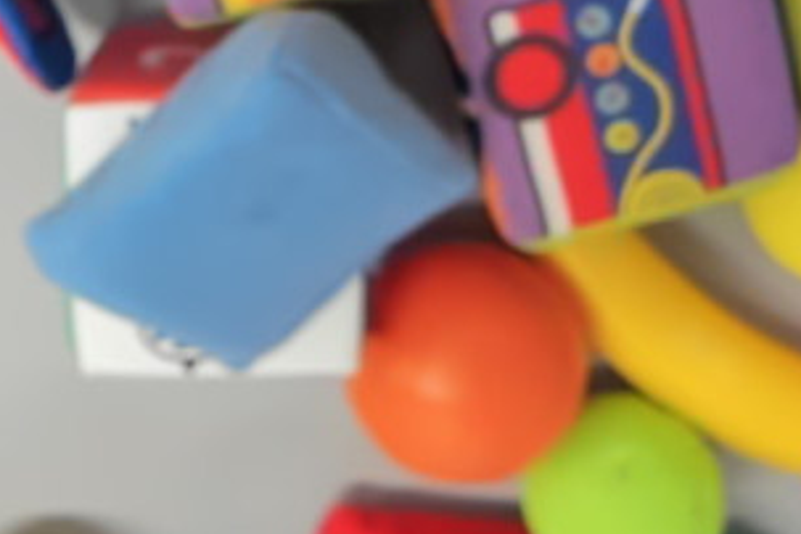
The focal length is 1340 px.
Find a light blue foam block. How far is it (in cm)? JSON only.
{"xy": [286, 159], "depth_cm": 28.2}
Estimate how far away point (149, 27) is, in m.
0.404
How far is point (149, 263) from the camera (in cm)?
28.2
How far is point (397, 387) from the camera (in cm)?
37.9
